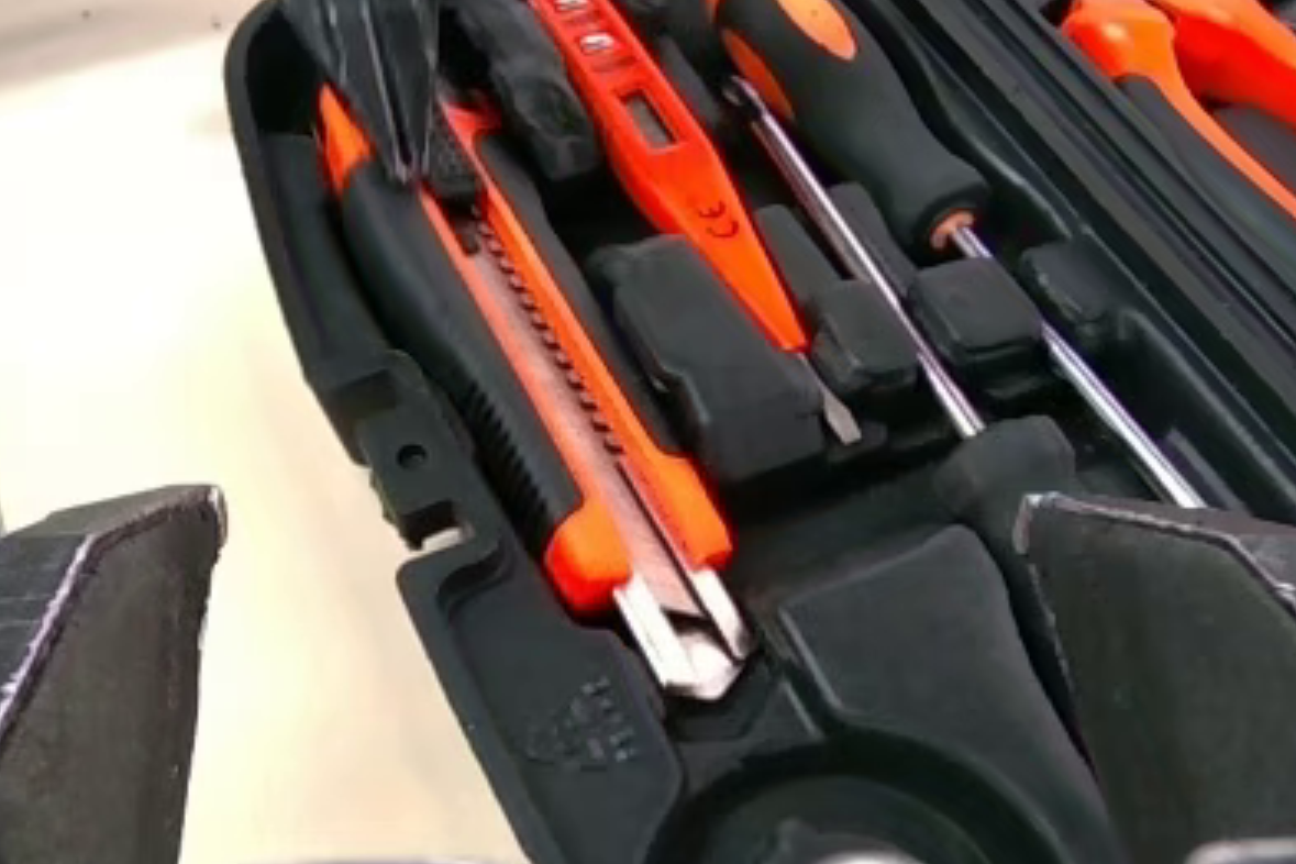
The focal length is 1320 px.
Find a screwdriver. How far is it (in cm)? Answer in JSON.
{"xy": [667, 166], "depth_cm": 24.4}
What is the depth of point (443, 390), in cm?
21.6
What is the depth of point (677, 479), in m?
0.209
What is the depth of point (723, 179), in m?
0.243
